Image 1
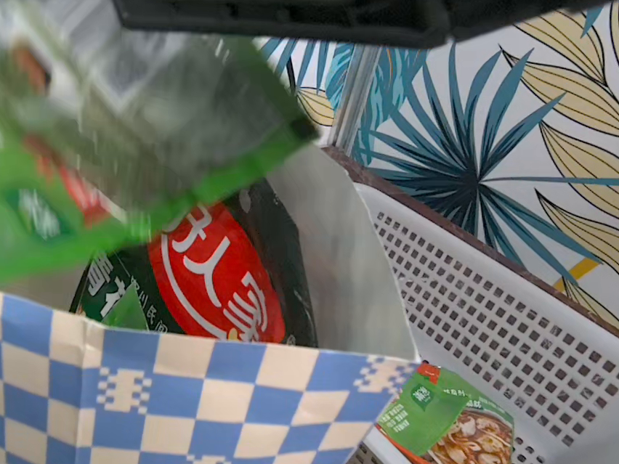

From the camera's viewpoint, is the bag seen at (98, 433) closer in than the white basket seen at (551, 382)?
Yes
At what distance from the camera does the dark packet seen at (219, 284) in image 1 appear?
21.1 cm
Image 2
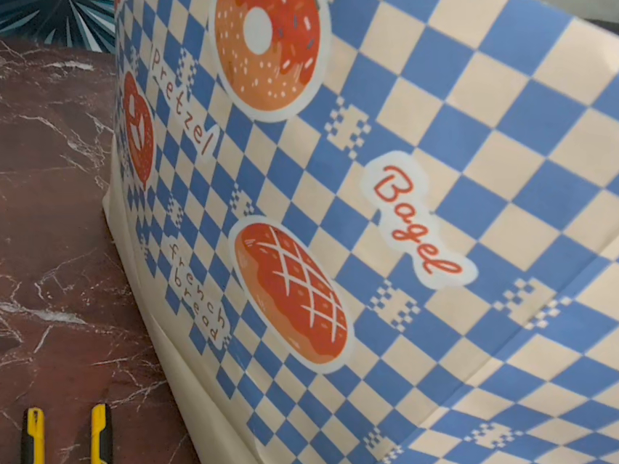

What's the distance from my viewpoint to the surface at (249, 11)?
14.0 cm
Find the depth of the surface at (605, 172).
10.3 cm
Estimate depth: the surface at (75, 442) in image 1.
10.9 cm
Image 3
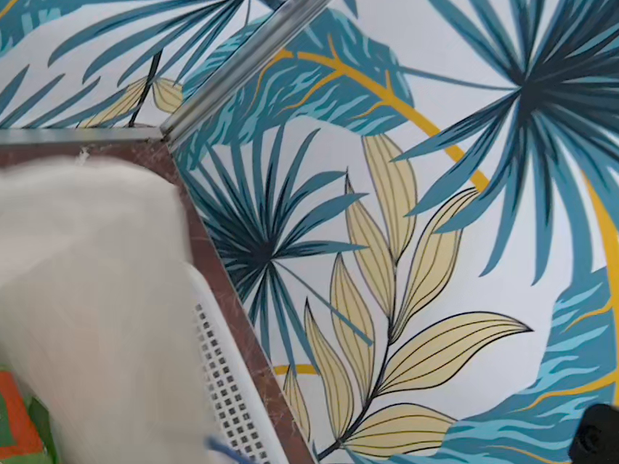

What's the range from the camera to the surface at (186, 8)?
58.9 cm
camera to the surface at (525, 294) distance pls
68.0 cm
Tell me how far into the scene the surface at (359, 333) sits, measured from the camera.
78.0 cm
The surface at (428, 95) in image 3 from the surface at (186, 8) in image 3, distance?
32.9 cm
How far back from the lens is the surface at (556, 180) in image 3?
64.8 cm
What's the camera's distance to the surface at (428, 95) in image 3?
69.0 cm
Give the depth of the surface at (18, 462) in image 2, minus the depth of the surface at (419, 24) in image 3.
-43.8 cm
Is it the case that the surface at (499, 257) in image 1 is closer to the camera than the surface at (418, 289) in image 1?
No
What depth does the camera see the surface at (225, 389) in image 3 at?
55.5 cm
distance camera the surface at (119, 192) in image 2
30.5 cm
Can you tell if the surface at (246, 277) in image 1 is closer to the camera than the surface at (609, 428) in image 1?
Yes
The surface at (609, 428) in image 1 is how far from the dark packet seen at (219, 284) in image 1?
39.8 cm
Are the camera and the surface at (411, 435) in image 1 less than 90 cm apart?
Yes
